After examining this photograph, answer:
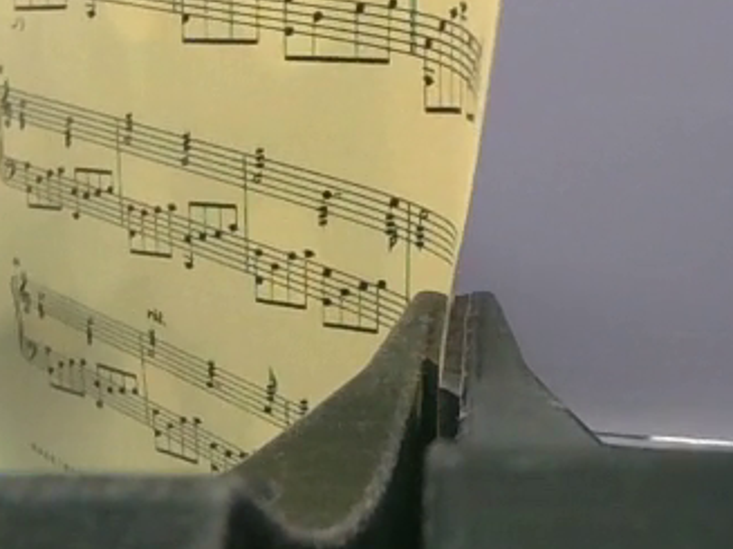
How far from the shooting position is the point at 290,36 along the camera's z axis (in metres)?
0.170

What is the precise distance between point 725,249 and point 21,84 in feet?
1.890

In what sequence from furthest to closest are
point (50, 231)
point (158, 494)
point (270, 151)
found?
1. point (50, 231)
2. point (270, 151)
3. point (158, 494)

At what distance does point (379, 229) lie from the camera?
0.558ft

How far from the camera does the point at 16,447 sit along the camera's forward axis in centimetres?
26.3

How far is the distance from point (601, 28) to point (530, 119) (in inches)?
3.50

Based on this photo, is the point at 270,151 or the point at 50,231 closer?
the point at 270,151

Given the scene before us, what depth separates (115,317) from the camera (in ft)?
0.724

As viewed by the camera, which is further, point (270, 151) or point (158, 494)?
point (270, 151)

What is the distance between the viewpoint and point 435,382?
0.105 meters

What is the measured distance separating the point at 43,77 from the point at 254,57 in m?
0.061

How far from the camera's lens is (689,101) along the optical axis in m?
0.628

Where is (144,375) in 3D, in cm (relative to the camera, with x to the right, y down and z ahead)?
(-4.7, 2.1, 22.1)

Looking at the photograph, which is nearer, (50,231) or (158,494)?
(158,494)

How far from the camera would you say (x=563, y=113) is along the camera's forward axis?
26.36 inches

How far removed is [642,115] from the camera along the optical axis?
0.647 meters

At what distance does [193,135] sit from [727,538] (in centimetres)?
16.8

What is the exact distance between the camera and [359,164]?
6.65 inches

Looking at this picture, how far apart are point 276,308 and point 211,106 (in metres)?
0.040

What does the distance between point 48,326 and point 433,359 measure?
5.84 inches

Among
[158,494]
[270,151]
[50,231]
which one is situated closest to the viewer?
[158,494]

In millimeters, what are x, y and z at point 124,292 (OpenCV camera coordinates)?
(-50, 3, 217)

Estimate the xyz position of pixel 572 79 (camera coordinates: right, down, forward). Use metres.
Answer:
(0.143, -0.135, 0.653)
